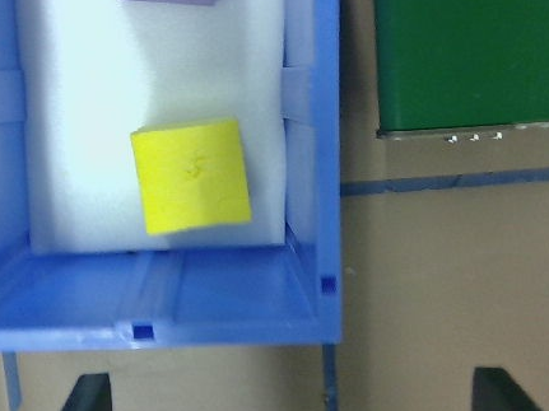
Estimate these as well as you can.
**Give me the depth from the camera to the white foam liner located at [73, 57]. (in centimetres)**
37.5 centimetres

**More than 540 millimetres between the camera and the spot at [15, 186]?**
no

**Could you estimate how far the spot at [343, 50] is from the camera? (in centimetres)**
42.1 centimetres

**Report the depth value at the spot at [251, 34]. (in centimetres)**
38.2 centimetres

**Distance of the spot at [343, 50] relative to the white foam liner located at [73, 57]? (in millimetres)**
187 millimetres

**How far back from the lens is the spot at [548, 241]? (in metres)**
0.463 metres

